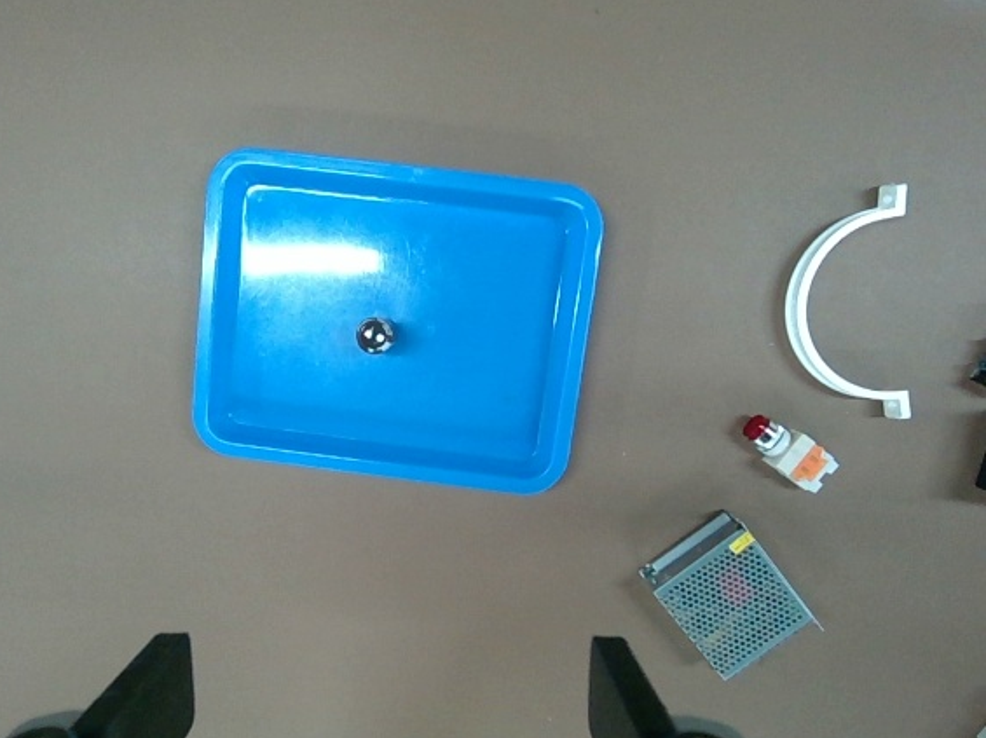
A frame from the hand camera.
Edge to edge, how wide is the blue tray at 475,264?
Around 0.334 meters across.
